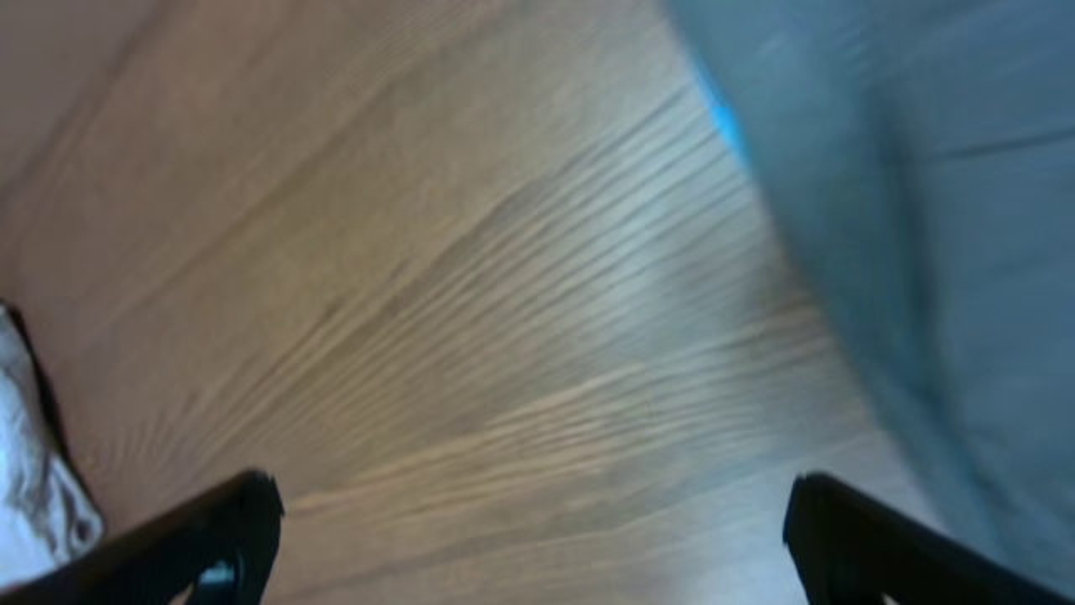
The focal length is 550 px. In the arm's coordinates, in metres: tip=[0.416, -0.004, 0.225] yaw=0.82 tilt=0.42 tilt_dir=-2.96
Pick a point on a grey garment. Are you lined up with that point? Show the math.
Grey garment: pixel (901, 98)
Spot straight below the gripper: (669, 295)
Gap right in the picture ~ 0.085 m
Gap up in the picture ~ 0.089 m
Picture right, in the arm's axes = (cos(yaw), sin(yaw)) = (cos(0.82), sin(0.82)) = (0.682, 0.731)
Picture up, in the arm's axes = (-sin(yaw), cos(yaw)) = (-0.731, 0.682)
Move = gap right * picture right + gap up * picture up = 0.085 * (0.682, 0.731) + 0.089 * (-0.731, 0.682) = (-0.007, 0.123) m
Target = tip + move = (0.416, -0.004) + (-0.007, 0.123) = (0.409, 0.119) m
Distance to move = sqrt((-0.007)**2 + 0.123**2) = 0.123 m
Lined up (within 0.02 m)? 0.123 >= 0.02, so no
